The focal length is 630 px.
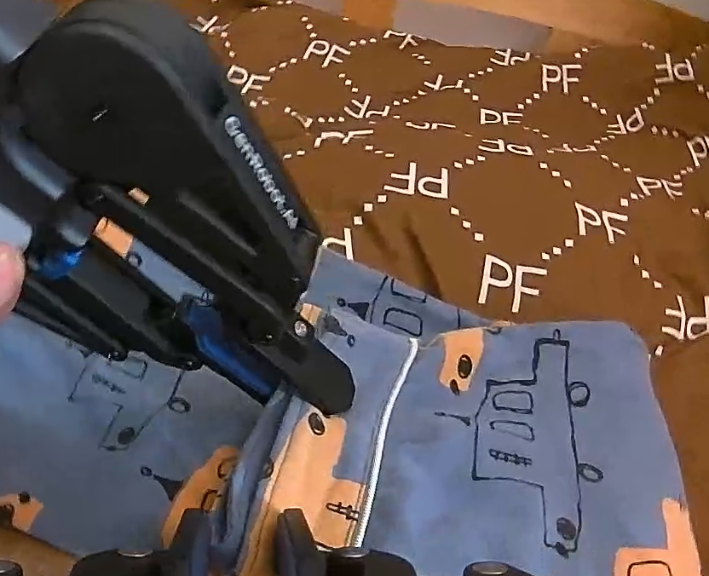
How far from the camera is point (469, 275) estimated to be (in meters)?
0.310

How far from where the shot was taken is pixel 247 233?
160 millimetres

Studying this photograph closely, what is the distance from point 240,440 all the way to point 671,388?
0.662 ft

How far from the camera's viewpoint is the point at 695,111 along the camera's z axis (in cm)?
42.6

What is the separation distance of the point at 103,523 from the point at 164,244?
8.3 cm

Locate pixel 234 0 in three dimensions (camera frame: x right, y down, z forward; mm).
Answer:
(-93, -252, 511)

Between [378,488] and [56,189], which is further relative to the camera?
[378,488]

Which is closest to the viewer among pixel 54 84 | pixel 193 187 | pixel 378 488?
pixel 54 84

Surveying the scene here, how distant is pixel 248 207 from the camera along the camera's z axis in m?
0.149

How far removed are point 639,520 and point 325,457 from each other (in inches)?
4.23

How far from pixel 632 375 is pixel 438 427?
8.4cm

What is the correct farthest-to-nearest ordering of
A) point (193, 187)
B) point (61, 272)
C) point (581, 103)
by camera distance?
point (581, 103) > point (61, 272) > point (193, 187)

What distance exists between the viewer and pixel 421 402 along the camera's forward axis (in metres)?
0.231

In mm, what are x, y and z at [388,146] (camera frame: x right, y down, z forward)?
(21, -84, 373)

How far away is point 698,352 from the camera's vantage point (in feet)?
0.947

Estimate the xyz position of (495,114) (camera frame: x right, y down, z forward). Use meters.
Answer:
(0.112, -0.135, 0.480)

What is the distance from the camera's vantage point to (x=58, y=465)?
18.5 centimetres

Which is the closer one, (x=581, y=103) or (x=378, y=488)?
(x=378, y=488)

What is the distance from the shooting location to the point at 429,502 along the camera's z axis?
19.2 centimetres

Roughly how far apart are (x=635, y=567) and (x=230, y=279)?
5.90 inches

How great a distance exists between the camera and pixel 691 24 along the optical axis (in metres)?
0.514

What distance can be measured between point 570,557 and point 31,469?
0.570ft

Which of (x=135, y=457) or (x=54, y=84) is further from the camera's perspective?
(x=135, y=457)
